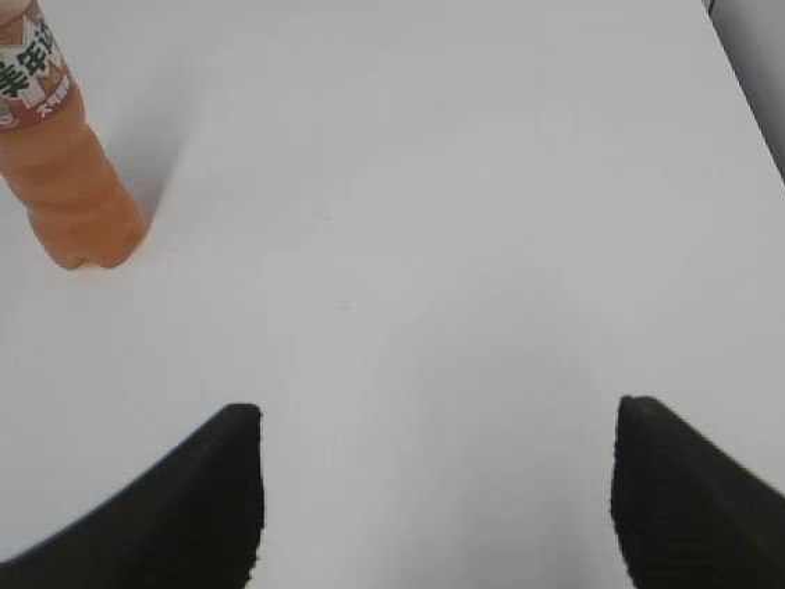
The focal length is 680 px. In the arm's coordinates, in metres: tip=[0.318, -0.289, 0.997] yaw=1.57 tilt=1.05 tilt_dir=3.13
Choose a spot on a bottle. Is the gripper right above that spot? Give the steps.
Bottle: pixel (57, 167)
Where the gripper would land: below the picture
Error right in the picture ≈ -0.211 m
Error up in the picture ≈ 0.248 m
Picture right, in the arm's axes = (cos(yaw), sin(yaw)) = (cos(1.57), sin(1.57)) = (0.001, 1.000)
Picture up, in the arm's axes = (-sin(yaw), cos(yaw)) = (-1.000, 0.001)
Move = error right × picture right + error up × picture up = -0.211 × (0.001, 1.000) + 0.248 × (-1.000, 0.001) = (-0.248, -0.211) m
Goal = tip + move = (0.318, -0.289) + (-0.248, -0.211) = (0.070, -0.500) m
Length of the move = √((-0.248)² + (-0.211)²) = 0.326 m
Lined up (within 0.02 m)? 0.326 ≥ 0.02, so no
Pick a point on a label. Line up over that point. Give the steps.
Label: pixel (35, 77)
Where the gripper would land: below the picture
Error right in the picture ≈ -0.203 m
Error up in the picture ≈ 0.257 m
Picture right, in the arm's axes = (cos(yaw), sin(yaw)) = (cos(1.57), sin(1.57)) = (0.001, 1.000)
Picture up, in the arm's axes = (-sin(yaw), cos(yaw)) = (-1.000, 0.001)
Move = error right × picture right + error up × picture up = -0.203 × (0.001, 1.000) + 0.257 × (-1.000, 0.001) = (-0.257, -0.203) m
Goal = tip + move = (0.318, -0.289) + (-0.257, -0.203) = (0.061, -0.492) m
Length of the move = √((-0.257)² + (-0.203)²) = 0.328 m
Lined up before the move (within 0.02 m)? 0.328 ≥ 0.02, so no
